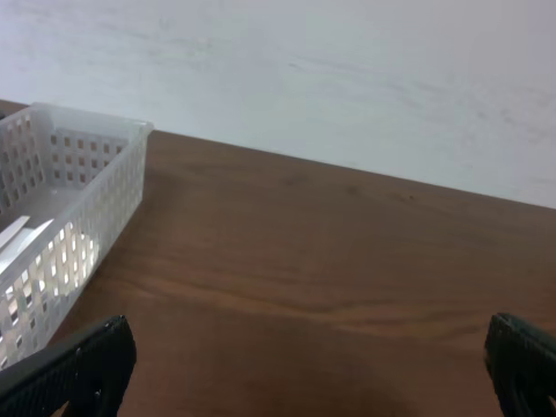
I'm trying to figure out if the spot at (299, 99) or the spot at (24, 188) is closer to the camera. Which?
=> the spot at (24, 188)
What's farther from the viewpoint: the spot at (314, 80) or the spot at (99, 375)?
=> the spot at (314, 80)
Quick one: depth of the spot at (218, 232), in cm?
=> ~41.8cm
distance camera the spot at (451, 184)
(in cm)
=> ~62.8cm
